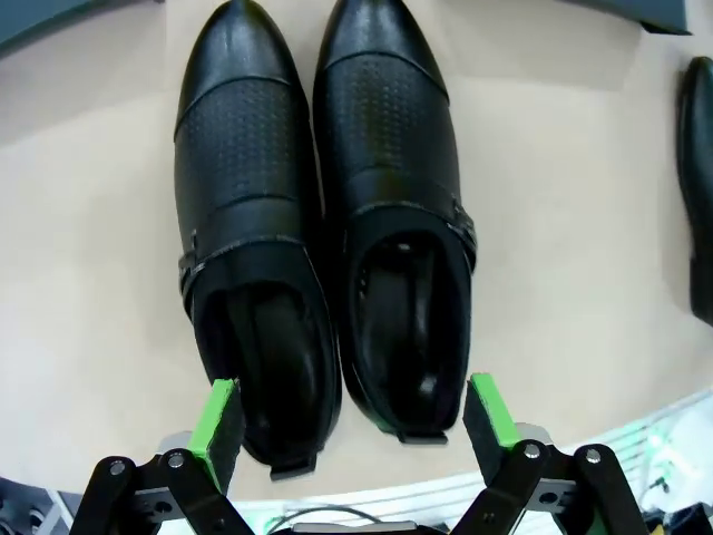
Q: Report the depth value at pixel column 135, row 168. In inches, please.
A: About 9.4 inches.
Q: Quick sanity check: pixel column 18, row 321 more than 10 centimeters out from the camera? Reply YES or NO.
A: YES.
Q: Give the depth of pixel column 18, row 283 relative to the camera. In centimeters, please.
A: About 23.9 centimeters.
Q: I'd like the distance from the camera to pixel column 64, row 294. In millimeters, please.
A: About 246 millimeters.
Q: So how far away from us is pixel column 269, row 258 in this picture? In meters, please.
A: About 0.163 meters.
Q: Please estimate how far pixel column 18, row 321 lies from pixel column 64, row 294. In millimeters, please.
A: About 60 millimeters.
